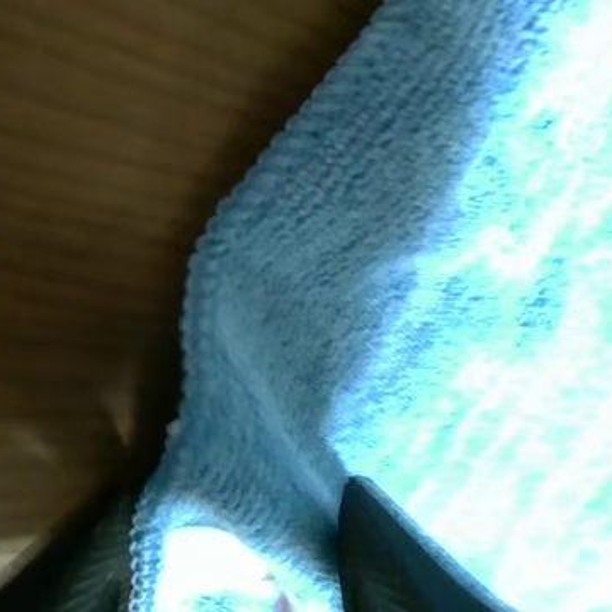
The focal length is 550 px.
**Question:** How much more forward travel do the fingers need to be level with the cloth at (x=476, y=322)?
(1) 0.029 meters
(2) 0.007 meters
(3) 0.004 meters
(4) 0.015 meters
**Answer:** 1

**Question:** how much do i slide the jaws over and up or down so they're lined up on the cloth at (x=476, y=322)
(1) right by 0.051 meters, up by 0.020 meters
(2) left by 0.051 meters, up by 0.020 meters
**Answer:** 1

